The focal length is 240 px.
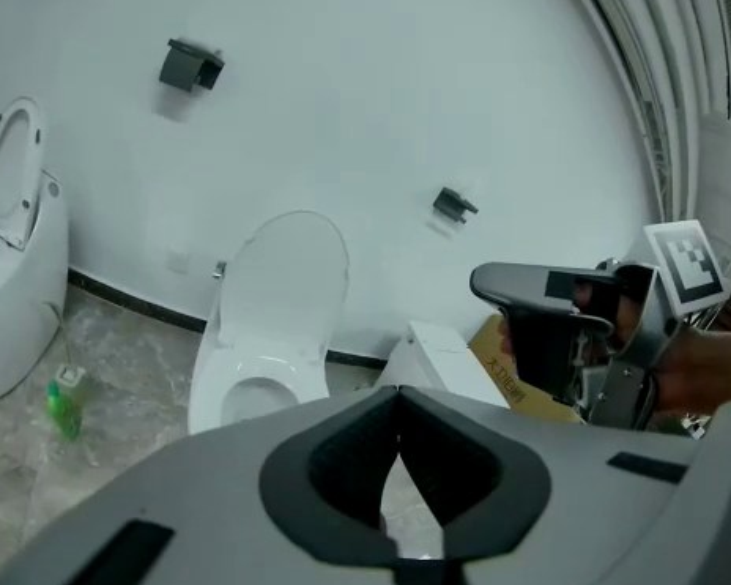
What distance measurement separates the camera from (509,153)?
2.912 ft

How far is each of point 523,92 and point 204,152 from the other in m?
1.342

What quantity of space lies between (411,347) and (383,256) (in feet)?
1.452

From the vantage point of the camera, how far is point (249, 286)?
644 mm

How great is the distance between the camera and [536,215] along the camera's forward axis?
3.708ft

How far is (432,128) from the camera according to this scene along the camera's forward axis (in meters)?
0.779

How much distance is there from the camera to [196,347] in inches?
38.68

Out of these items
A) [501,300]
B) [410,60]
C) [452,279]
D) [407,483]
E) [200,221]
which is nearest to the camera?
[501,300]

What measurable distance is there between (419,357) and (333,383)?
1.716 feet

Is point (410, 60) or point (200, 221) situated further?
point (200, 221)

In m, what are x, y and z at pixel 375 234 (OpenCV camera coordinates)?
(0.041, -0.249, 1.000)

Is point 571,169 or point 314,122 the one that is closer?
point 314,122

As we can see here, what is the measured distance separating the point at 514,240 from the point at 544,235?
0.278 meters

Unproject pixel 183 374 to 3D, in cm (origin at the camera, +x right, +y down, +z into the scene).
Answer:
(-76.8, 35.5, 88.3)

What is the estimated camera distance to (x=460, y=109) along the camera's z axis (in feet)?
2.444

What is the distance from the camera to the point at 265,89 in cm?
60.2

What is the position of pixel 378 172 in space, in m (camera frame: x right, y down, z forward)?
(0.045, -0.460, 0.848)

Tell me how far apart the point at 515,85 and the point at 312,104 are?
884mm

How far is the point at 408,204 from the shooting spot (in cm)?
95.0

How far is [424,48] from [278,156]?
670 mm

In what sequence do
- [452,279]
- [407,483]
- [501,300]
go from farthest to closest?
[452,279] → [407,483] → [501,300]

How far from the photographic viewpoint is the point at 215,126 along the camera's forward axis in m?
0.635

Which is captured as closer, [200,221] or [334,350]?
[200,221]
